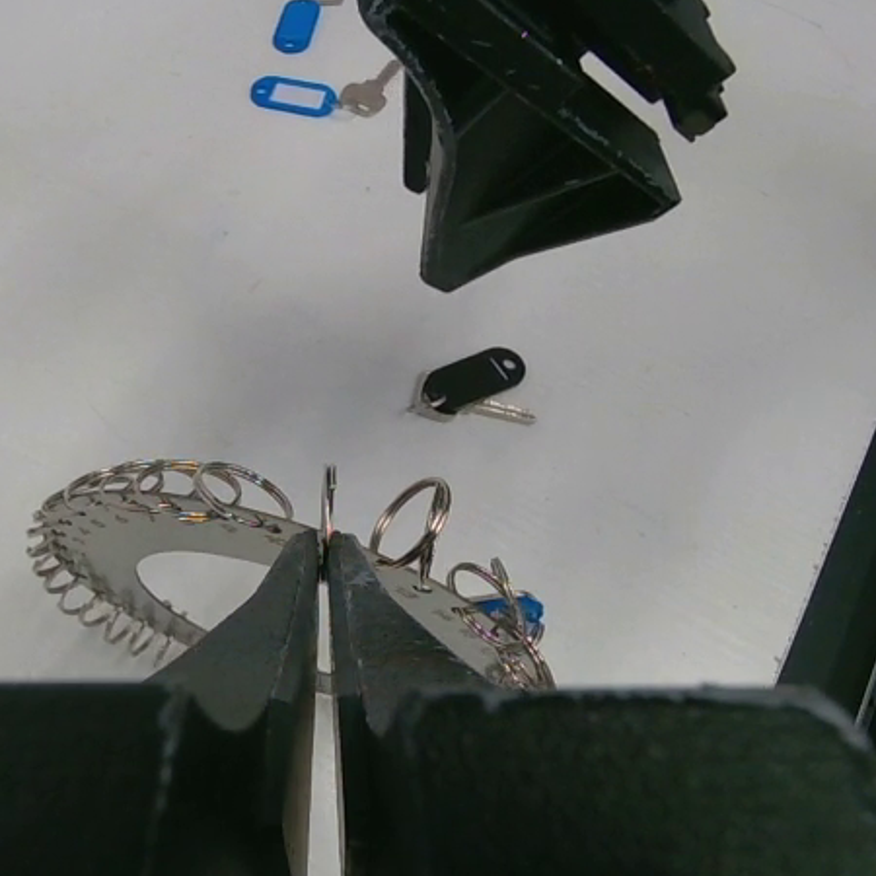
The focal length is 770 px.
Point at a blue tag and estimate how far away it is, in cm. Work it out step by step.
Position in the image: (281, 94)
Opposite edges: (251, 89), (337, 104)
Size in the image = √((337 − 251)² + (104 − 89)²) = 87 px
True size ≈ 4.9 cm
Distance = focal length × true size / size in the image = 770 × 4.9 / 87 = 43.4 cm
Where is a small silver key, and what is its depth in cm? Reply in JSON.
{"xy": [363, 98], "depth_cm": 41.9}
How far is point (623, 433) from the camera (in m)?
0.32
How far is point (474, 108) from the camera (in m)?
0.17
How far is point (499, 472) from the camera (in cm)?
31.4
